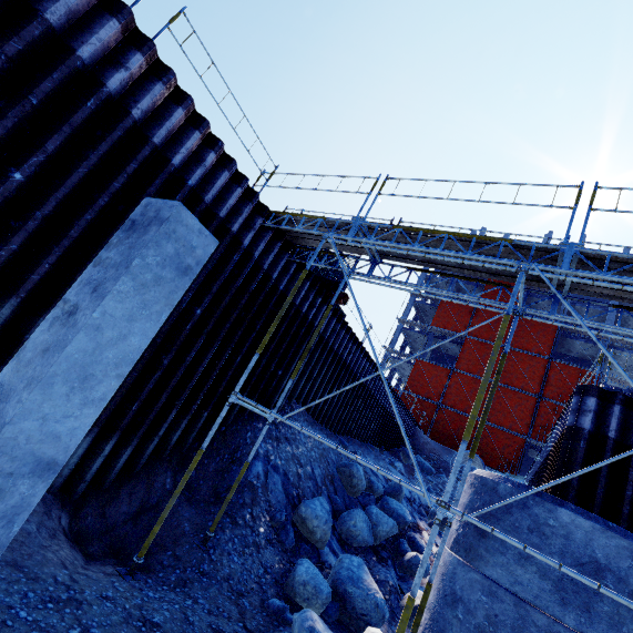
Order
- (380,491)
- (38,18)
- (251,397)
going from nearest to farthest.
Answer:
(38,18) < (251,397) < (380,491)

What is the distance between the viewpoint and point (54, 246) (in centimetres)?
581

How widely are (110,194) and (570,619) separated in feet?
32.2

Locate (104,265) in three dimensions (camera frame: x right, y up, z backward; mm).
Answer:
(-1948, 476, -3327)

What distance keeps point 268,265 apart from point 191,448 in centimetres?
521

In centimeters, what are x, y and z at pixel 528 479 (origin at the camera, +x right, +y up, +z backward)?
(1255, -960, -2083)

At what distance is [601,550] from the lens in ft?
17.6

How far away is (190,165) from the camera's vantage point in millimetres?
7373

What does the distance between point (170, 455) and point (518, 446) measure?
105 ft

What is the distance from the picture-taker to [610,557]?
17.5 feet

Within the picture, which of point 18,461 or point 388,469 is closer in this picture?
point 18,461

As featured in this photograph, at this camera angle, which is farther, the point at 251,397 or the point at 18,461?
the point at 251,397

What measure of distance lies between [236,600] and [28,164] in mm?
7782

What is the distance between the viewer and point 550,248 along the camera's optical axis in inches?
233

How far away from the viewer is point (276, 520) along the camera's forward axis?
8698 mm

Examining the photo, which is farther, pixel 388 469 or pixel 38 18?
pixel 388 469

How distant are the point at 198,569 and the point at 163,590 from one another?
854 millimetres

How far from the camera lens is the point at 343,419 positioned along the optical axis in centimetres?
1654

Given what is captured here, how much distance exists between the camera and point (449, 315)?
3955cm

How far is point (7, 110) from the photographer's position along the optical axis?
4.96 meters

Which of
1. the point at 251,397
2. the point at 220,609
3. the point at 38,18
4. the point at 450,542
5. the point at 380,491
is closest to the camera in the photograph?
the point at 38,18

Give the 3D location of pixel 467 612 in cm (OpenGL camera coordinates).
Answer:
(247, -481, -582)

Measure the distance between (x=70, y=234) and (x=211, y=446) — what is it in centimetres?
613
